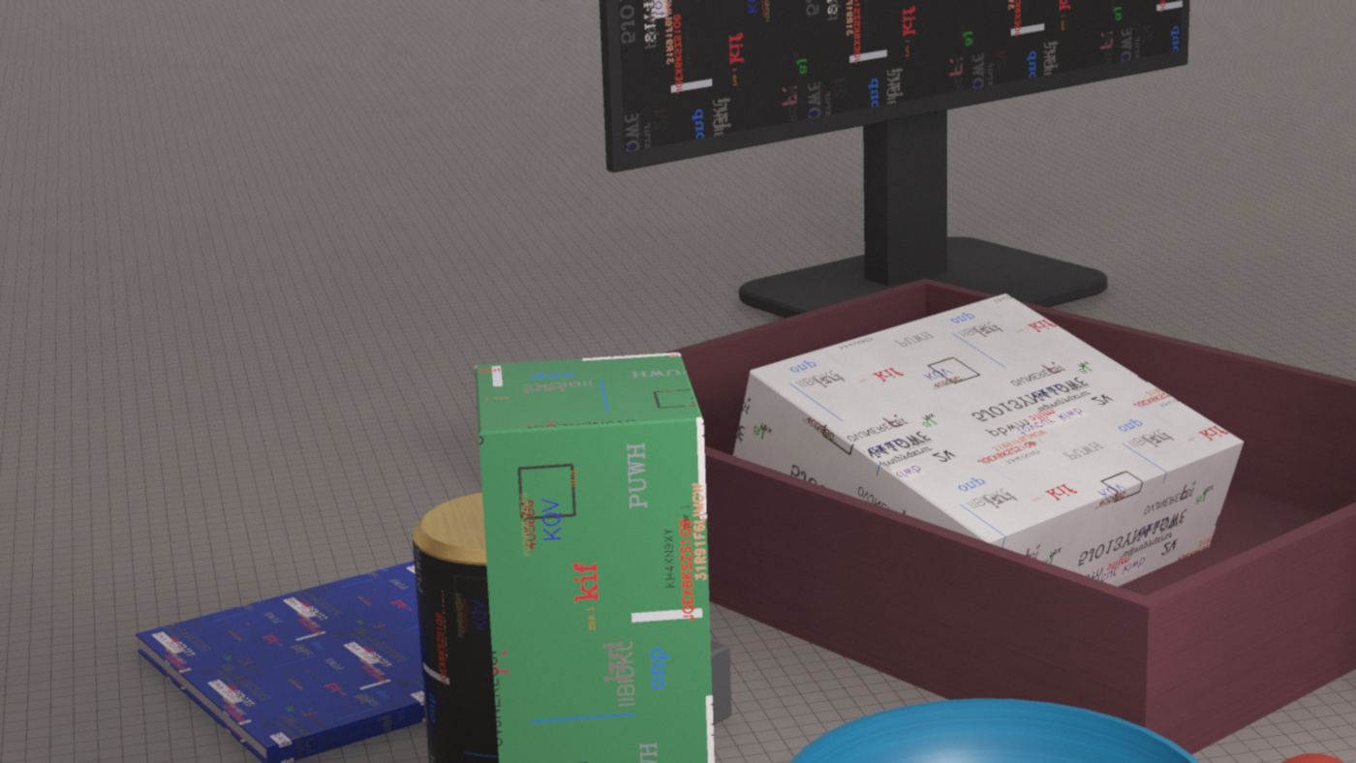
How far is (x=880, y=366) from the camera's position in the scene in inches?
44.88

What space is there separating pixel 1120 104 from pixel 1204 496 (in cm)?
118.4

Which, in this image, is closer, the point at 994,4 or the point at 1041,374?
the point at 1041,374

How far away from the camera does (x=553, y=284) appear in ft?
5.56

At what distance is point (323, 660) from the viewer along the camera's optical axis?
1.05 meters

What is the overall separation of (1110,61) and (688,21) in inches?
15.07

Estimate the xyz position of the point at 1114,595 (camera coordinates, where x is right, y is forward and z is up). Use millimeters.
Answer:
(173, 928, -85)

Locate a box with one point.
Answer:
(999, 439)

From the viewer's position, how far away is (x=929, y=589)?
1.01 meters

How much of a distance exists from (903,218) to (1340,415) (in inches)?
19.24

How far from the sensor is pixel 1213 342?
1.50 metres

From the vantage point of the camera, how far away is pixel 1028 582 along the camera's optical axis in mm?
962

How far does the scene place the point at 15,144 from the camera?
2.25 meters

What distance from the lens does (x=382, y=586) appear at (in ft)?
3.72

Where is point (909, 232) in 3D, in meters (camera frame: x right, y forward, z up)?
(0.161, 1.623, 0.103)

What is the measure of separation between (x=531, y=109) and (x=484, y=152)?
0.20 metres

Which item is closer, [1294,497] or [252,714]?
[252,714]

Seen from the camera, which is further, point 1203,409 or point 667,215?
point 667,215
